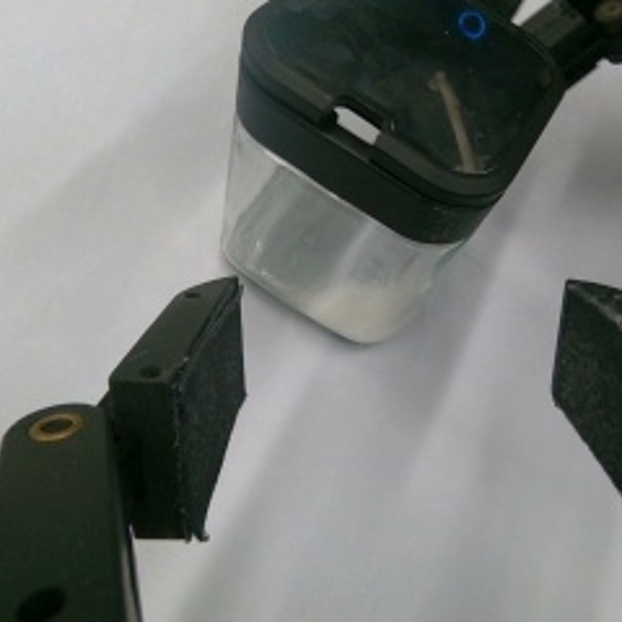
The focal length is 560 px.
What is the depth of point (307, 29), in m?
0.14
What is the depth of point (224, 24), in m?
0.25
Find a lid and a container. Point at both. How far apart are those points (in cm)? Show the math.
Lid: at (423, 63), depth ≈ 14.3 cm
Container: at (400, 92), depth ≈ 13.7 cm
Difference in the image plane ≈ 1.2 cm
Depth difference = 14.3 - 13.7 = 0.6 cm
Straight-line distance = √(difference in the image plane² + depth difference²) = √(1.2² + 0.6²) = 1.3 cm
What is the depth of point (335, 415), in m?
0.18
